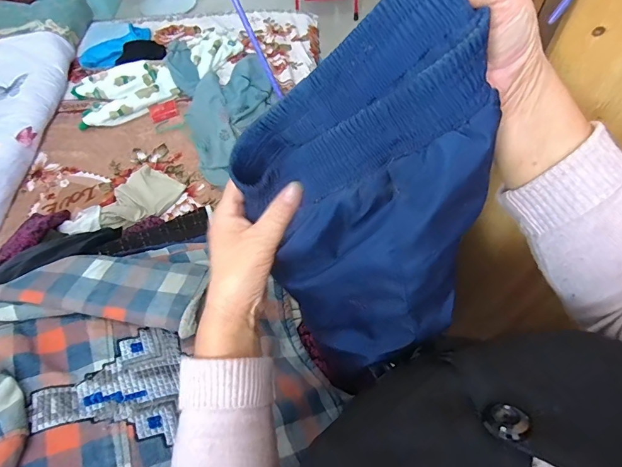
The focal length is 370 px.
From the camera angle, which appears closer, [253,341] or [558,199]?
[558,199]

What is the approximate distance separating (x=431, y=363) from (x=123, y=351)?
1.255 ft

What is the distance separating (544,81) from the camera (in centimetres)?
24.6

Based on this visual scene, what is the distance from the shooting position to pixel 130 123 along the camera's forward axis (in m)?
1.188

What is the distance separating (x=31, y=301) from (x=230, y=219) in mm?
362

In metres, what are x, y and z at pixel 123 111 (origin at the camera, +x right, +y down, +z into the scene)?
(-0.578, -0.377, 1.145)

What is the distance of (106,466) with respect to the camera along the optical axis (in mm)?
370

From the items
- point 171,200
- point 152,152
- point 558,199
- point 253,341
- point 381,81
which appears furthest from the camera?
point 152,152

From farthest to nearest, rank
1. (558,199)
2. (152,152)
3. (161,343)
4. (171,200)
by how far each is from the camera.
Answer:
(152,152) → (171,200) → (161,343) → (558,199)

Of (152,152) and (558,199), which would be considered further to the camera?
(152,152)

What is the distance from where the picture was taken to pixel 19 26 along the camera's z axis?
4.159ft

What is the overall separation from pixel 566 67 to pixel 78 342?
0.609 m

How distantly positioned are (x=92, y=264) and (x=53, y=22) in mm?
1221

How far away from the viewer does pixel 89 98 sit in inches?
47.86

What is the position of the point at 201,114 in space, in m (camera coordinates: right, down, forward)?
(-0.332, -0.360, 1.122)

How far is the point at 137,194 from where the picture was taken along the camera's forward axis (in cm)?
101.1

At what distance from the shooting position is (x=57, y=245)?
2.330ft

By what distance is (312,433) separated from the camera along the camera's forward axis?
0.490 meters

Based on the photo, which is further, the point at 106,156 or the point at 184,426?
the point at 106,156

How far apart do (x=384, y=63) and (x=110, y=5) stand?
270.4 centimetres

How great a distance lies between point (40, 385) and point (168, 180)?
2.305 ft

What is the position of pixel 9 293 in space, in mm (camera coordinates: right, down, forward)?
(-398, 78, 489)

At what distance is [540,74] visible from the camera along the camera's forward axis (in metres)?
0.244
